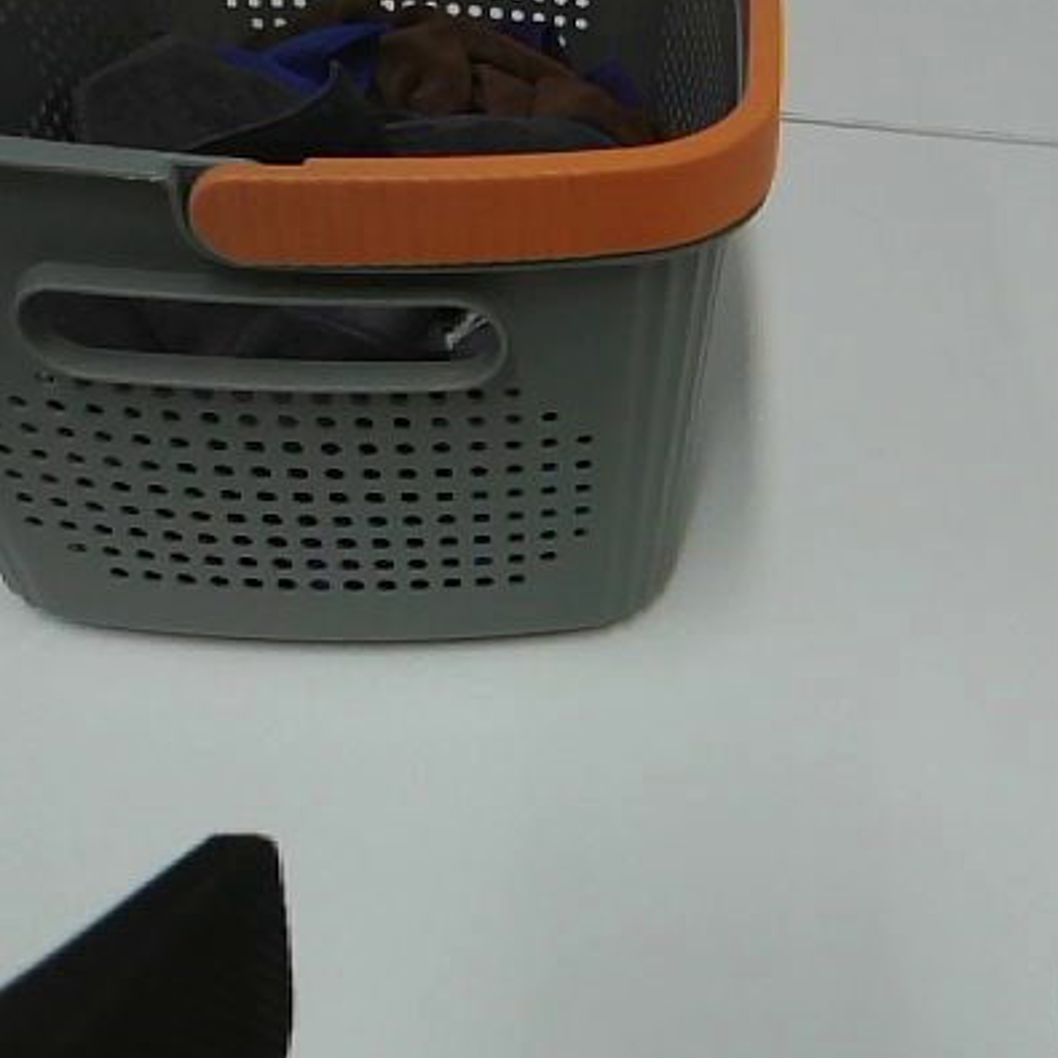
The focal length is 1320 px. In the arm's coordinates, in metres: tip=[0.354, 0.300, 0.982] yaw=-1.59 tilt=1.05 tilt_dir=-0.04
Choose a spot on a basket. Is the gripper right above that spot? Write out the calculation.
Basket: at (472, 215)
Where the gripper would land: below the picture
Offset right in the picture: about -0.044 m
Offset up in the picture: about 0.209 m
Picture right, in the arm's axes = (cos(yaw), sin(yaw)) = (cos(-1.59), sin(-1.59)) = (-0.019, -1.000)
Picture up, in the arm's axes = (-sin(yaw), cos(yaw)) = (1.000, -0.019)
Move = offset right * picture right + offset up * picture up = -0.044 * (-0.019, -1.000) + 0.209 * (1.000, -0.019) = (0.210, 0.040) m
New position = tip + move = (0.354, 0.300) + (0.210, 0.040) = (0.564, 0.340) m
Distance to move = sqrt(0.210^2 + 0.040^2) = 0.214 m
Lined up (within 0.02 m)? 0.214 >= 0.02, so no
